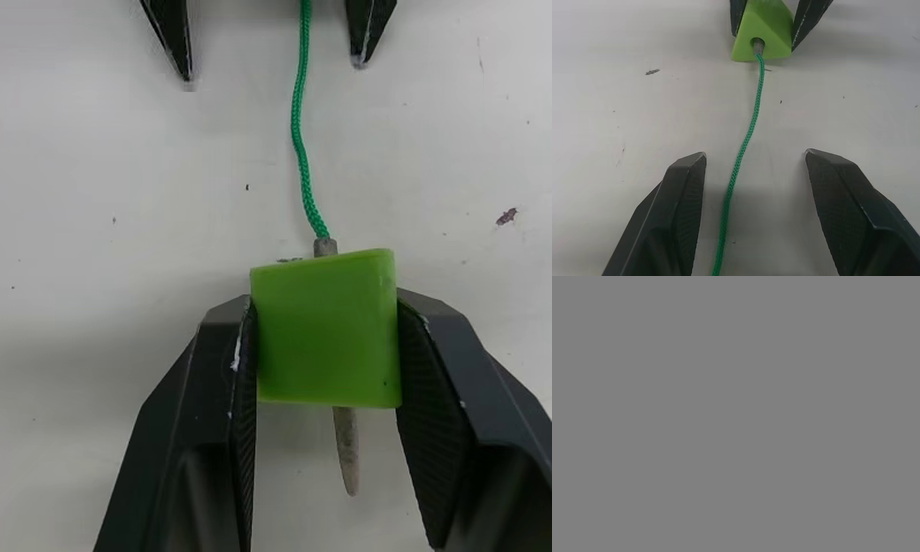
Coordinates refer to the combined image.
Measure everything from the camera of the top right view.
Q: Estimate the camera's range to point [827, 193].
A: ~0.077 m
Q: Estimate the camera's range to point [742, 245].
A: ~0.087 m
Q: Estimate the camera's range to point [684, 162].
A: ~0.079 m
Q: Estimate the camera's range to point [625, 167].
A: ~0.100 m
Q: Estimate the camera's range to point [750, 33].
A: ~0.104 m
